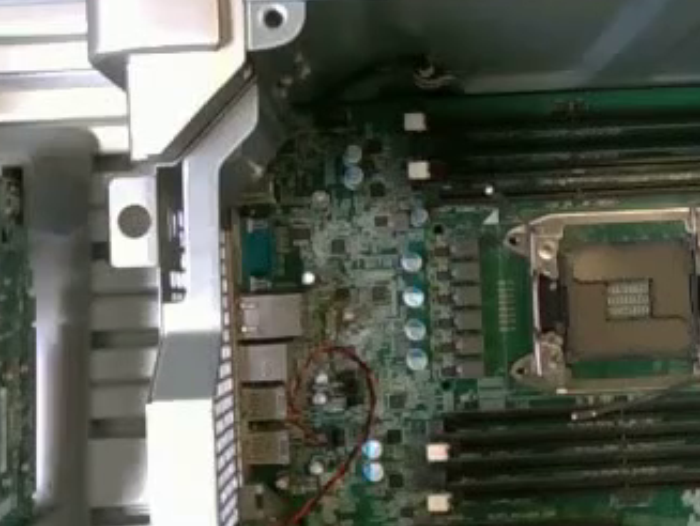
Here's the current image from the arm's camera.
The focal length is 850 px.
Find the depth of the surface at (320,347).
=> Approx. 362 millimeters
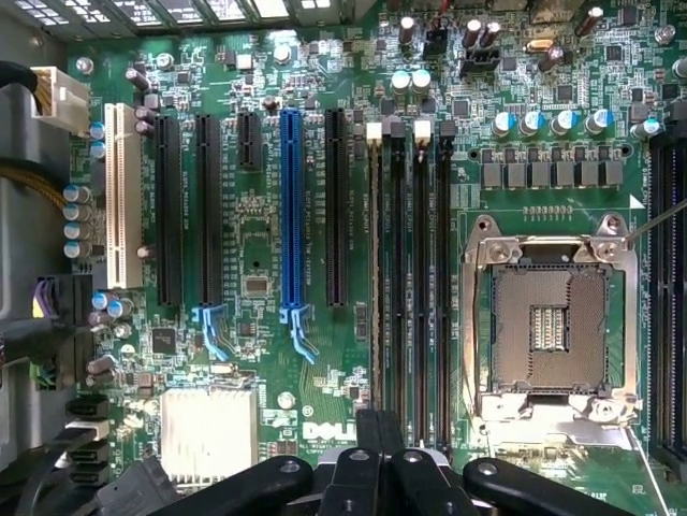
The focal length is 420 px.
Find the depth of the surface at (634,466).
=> Approx. 190 millimeters
